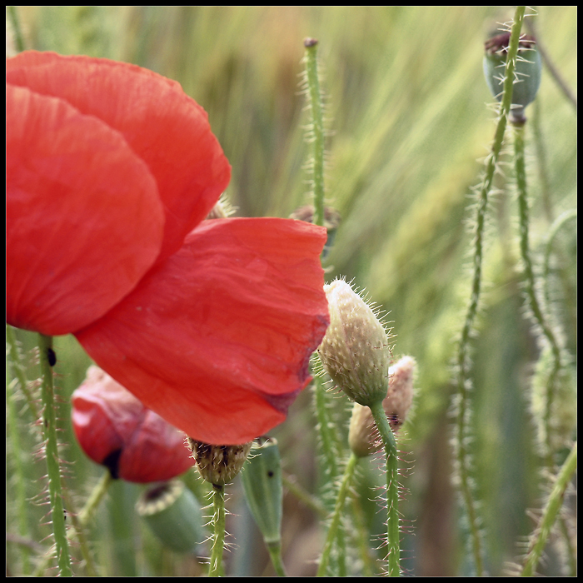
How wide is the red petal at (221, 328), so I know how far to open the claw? Approximately 1.4 inches
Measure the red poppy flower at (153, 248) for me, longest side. Approximately 2.5 inches
